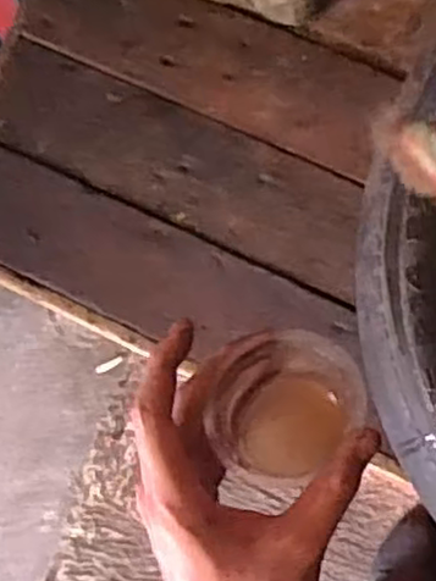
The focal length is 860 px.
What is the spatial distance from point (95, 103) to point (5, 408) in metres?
0.892

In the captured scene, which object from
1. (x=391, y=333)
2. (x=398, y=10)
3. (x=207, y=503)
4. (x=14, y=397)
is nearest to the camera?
(x=207, y=503)

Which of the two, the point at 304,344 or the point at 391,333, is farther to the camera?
the point at 391,333

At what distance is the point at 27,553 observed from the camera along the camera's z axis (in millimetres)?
1503

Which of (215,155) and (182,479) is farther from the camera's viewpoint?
(215,155)

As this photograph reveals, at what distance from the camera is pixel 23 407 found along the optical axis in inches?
60.99

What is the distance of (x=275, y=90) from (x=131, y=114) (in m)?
0.131

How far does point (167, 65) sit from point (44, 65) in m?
0.111

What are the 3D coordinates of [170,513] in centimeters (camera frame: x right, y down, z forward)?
(-2.0, 9.3, 35.2)

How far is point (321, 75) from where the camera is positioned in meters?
0.715

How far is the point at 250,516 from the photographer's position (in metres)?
0.361

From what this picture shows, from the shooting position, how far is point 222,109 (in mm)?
764

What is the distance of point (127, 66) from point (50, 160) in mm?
108

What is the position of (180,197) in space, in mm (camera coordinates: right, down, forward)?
(-32, -79, 764)

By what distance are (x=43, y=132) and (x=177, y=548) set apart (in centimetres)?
52.0

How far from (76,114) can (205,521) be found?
52.0cm

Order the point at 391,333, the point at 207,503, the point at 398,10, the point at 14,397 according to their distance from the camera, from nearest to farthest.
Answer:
1. the point at 207,503
2. the point at 391,333
3. the point at 398,10
4. the point at 14,397

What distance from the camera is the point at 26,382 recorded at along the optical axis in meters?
1.544

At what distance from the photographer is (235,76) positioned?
2.510 ft

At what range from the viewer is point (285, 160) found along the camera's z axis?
2.446 ft

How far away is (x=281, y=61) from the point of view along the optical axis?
2.463 ft

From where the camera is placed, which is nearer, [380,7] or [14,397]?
[380,7]

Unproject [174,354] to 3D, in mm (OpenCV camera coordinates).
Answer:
(-19, 28, 370)
